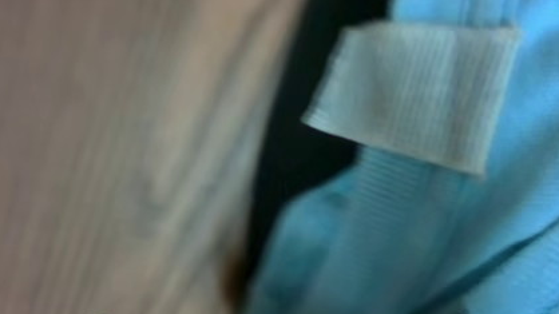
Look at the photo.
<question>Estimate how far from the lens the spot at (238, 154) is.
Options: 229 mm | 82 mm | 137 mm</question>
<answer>137 mm</answer>
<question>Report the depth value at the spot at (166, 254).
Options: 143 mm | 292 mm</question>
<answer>143 mm</answer>
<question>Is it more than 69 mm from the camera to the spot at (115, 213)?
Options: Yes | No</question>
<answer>Yes</answer>
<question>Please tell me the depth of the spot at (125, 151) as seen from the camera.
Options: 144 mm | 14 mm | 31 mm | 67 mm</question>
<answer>144 mm</answer>
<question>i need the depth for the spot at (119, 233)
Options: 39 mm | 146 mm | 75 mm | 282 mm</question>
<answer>146 mm</answer>
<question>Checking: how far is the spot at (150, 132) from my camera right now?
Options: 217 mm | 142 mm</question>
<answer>142 mm</answer>
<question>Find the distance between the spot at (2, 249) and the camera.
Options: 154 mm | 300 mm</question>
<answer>154 mm</answer>
